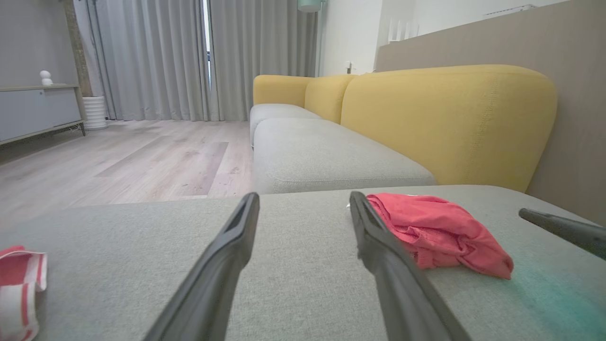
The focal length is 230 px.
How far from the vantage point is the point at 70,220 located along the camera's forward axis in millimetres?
339

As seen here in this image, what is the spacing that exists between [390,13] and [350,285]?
6.701ft

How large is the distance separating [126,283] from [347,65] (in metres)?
2.483

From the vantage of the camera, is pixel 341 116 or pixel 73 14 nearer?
pixel 341 116

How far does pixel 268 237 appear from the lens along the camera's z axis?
0.306 meters

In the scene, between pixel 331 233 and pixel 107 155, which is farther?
pixel 107 155

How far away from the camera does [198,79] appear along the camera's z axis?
126.04 inches

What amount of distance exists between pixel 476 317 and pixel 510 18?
1134 mm

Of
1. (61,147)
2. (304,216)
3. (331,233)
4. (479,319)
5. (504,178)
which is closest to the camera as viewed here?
(479,319)

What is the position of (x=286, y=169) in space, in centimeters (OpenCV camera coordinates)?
(-4.8, -3.4, 66.9)

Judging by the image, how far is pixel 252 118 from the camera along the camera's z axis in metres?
2.000

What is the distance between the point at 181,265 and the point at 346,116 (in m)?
1.482

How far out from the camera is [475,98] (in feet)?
2.159

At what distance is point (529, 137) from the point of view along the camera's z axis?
26.24 inches

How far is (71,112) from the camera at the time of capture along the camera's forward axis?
2.066m

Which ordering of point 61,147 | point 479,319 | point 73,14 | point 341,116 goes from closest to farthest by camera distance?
1. point 479,319
2. point 341,116
3. point 61,147
4. point 73,14

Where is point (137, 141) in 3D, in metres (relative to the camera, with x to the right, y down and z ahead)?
(-1.590, -0.381, 2.184)

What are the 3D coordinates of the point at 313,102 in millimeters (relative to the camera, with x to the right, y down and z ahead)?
(105, -794, 2325)

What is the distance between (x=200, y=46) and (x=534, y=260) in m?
3.774

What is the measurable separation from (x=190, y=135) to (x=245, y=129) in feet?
2.221

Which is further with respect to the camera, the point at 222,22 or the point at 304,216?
the point at 222,22

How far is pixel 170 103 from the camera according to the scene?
323.0 cm

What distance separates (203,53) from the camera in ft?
10.220
